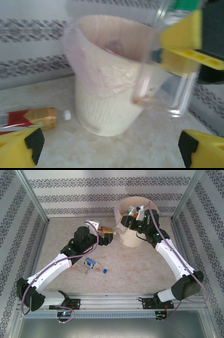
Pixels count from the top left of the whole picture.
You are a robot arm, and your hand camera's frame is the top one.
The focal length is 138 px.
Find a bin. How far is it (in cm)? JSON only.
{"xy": [105, 105], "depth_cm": 32.8}
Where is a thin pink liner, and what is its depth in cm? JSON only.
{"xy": [80, 56], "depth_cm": 24.8}
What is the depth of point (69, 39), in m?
0.268
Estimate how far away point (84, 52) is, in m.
0.243
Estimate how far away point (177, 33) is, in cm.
12.3
